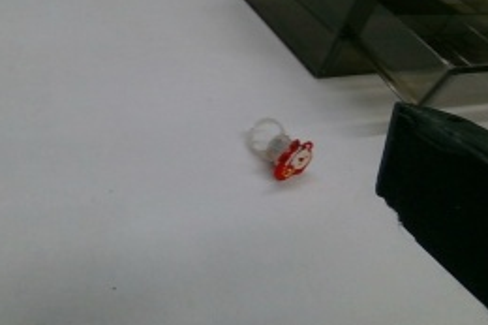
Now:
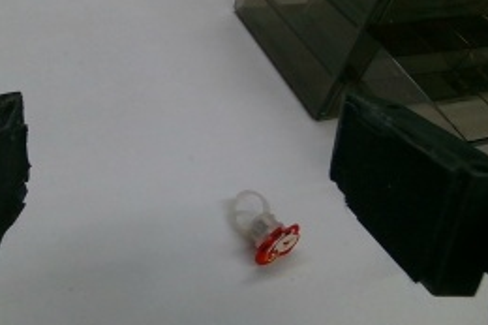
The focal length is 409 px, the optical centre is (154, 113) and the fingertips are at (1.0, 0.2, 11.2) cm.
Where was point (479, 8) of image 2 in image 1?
out of view
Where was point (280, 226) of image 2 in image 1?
[297, 140]
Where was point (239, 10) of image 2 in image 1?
out of view
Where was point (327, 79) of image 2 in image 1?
[328, 38]
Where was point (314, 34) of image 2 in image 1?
[316, 1]
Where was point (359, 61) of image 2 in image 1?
[357, 19]
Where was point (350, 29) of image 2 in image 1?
out of view
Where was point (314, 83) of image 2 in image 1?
[315, 48]
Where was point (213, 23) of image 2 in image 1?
[218, 2]
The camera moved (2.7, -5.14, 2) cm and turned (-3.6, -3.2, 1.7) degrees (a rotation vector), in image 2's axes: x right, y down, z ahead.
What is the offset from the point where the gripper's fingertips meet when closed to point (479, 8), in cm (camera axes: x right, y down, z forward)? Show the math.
Match in image 1: out of view, so can't triangulate
Estimated depth: about 22.7 cm
Right of the camera: about 18.3 cm
Down from the camera: about -5.9 cm
From the fingertips = (right, down, depth) - fingertips = (18.3, -5.9, 22.7) - (1.0, 0.2, 11.2) = (17.3, -6.1, 11.5) cm
Would closing now pinch that exact spot? no
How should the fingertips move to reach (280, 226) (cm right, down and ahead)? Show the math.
Match in image 1: (297, 140)
Lens distortion: small
Without the rotation = (297, 140) rotated by (3.6, 3.2, -1.7) degrees = (323, 110)
Shift in y = 110 - 226 = -116 px
Pixels from centre = 110 - 113 = -3 px
Depth = (focal length * move down - pixels from centre * move ahead) / shift = (409 * (-5.14) - (-3) * 2) / (-116) = (-2102.26 - (-6)) / (-116) = -2096.26 / (-116) = 18.1 cm
Right of the camera = (x - centre x) * depth / focal length = (280 - 154) * 18.1 / 409 = 5.6 cm
Down from the camera = (y - centre y) * depth / focal length = (226 - 113) * 18.1 / 409 = 5.0 cm
From the fingertips = (right, down, depth) - fingertips = (5.6, 5.0, 18.1) - (1.0, 0.2, 11.2) = (4.6, 4.8, 6.9) cm
Would closing now pinch that exact spot? no
